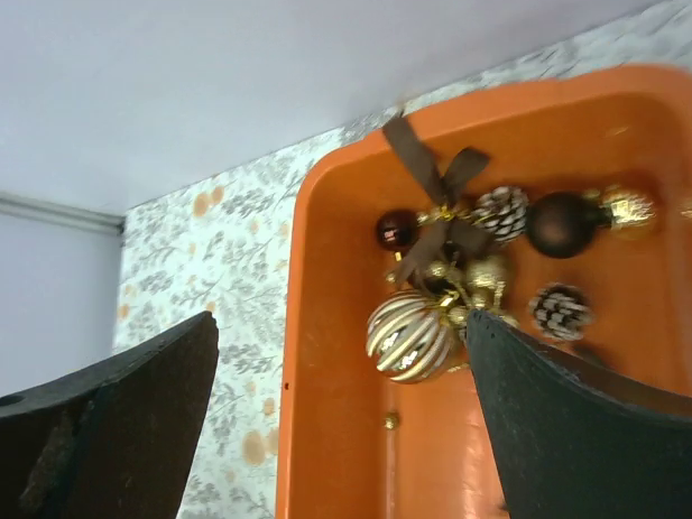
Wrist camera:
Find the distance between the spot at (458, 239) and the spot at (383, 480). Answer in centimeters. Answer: 22.6 centimeters.
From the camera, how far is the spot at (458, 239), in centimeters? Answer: 32.5 centimeters.
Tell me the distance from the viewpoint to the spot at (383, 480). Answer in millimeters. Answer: 387 millimeters.
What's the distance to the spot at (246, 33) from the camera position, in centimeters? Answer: 35.4 centimeters.
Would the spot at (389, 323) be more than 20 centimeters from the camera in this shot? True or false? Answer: True.
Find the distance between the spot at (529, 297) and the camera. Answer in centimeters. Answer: 33.7 centimeters.
